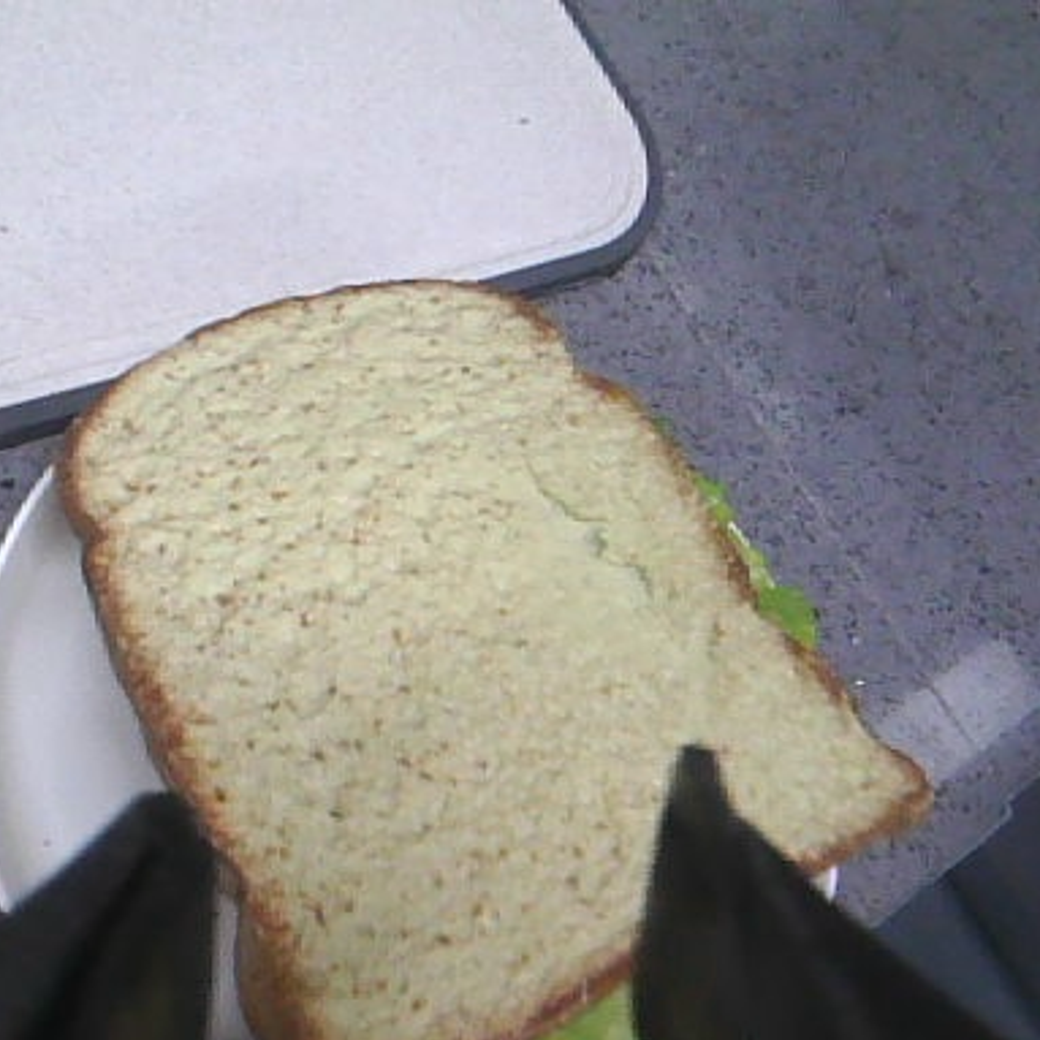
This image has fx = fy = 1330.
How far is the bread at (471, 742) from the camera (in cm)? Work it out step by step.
Actual span ≈ 13.8 cm
Edge pixels: (219, 324), (616, 982)
Apparent span = sqrt((616 - 219)^2 + (982 - 324)^2) = 768 px
Distance = focal length * actual span / apparent span = 1330 * 13.8 / 768 = 23.9 cm
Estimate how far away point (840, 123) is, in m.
0.43
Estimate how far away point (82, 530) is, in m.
0.23
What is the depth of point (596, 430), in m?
0.25
